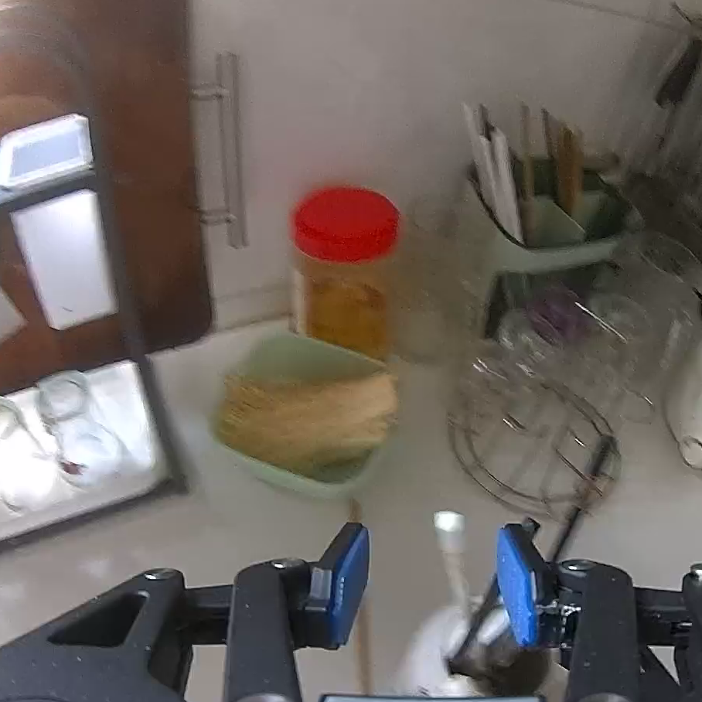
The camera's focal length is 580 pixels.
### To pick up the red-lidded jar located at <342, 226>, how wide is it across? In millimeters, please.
80 millimeters

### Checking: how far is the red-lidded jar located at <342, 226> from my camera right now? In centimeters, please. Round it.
46 centimeters

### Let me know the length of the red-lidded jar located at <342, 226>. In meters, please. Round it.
0.14 meters

